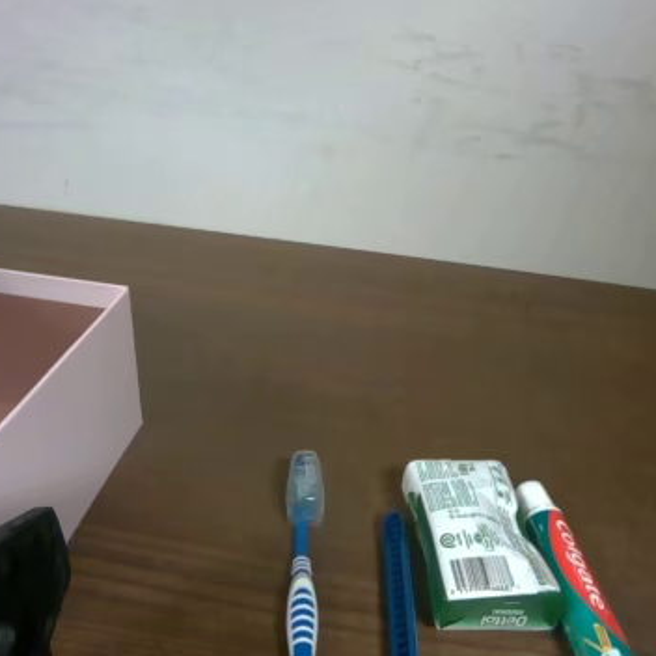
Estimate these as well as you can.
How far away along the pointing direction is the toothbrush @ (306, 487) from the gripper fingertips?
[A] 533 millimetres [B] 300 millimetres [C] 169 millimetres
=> C
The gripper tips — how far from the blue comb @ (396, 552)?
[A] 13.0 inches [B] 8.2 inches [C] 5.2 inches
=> B
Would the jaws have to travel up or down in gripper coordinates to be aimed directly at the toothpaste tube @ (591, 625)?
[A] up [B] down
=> B
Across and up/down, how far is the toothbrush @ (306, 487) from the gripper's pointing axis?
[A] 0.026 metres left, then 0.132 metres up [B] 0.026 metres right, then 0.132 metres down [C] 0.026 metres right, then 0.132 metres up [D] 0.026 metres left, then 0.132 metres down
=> D
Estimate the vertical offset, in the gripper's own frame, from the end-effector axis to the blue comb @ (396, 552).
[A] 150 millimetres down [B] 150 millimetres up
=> A
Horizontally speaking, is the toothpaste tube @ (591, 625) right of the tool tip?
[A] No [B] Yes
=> B
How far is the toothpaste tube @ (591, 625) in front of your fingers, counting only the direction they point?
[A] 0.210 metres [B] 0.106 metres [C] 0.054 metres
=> B
